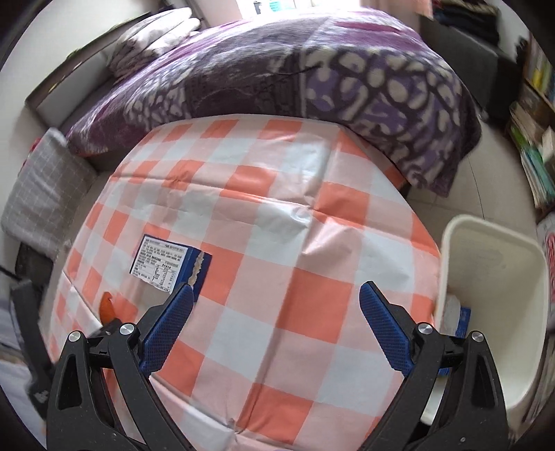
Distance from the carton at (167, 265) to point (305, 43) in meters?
Roughly 0.424 m.
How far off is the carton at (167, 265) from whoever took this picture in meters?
Roughly 0.207 m.
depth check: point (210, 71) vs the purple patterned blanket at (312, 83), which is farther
Point (210, 71).
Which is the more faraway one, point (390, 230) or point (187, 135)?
Point (187, 135).
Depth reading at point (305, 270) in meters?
Roughly 0.188 m.
